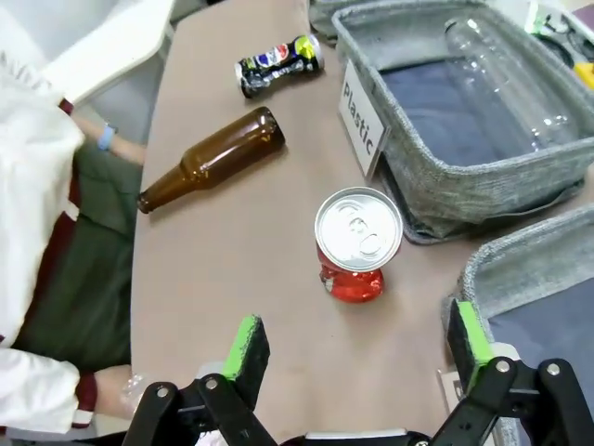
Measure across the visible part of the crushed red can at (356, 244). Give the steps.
Actual size ≈ 4.7 cm
Edges: (317, 244), (399, 244)
Size in pixels = 399 - 317 = 82 px
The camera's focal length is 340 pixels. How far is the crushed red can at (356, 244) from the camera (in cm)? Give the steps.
Distance = focal length × actual size / size in pixels = 340 × 4.7 / 82 = 19.5 cm
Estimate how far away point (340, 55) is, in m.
0.355
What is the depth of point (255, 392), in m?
0.117
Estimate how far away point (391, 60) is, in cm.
39.4
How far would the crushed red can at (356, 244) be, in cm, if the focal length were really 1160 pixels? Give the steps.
Distance = focal length × actual size / size in pixels = 1160 × 4.7 / 82 = 66.5 cm
